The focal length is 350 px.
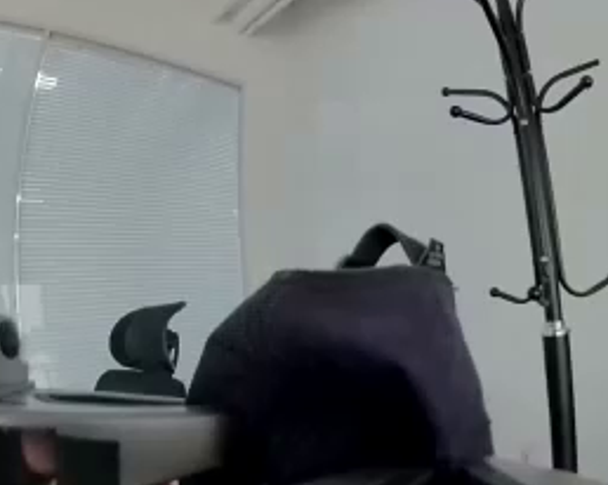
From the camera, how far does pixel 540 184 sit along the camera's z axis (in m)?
0.496

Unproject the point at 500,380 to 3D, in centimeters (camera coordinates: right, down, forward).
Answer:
(70.4, 52.0, 111.5)

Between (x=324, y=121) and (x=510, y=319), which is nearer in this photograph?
(x=510, y=319)

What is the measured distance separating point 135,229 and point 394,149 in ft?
4.271

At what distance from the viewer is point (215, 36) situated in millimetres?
2184

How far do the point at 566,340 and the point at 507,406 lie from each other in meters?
0.838

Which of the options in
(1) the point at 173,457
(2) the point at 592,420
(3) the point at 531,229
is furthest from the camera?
(2) the point at 592,420

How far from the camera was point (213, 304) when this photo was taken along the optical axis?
6.237 feet

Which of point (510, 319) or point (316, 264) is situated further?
point (316, 264)

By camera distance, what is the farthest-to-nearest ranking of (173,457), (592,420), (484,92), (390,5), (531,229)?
(390,5) > (592,420) > (484,92) > (531,229) > (173,457)

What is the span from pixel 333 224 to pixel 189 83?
46.55 inches

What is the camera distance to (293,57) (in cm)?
232.0

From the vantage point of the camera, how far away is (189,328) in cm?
182.5

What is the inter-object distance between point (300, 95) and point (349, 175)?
29.05 inches

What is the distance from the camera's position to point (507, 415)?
3.541 feet

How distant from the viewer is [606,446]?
76.5 cm

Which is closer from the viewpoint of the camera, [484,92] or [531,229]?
[531,229]

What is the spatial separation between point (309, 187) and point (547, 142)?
1.273 metres

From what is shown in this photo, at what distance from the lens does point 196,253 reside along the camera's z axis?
1.931 meters

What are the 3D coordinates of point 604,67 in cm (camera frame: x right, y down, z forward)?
(95.0, -65.2, 86.4)

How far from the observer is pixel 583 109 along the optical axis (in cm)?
92.5

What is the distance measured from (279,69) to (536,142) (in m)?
2.141

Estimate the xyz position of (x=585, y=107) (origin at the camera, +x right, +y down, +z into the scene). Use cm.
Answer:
(90.2, -50.3, 91.9)
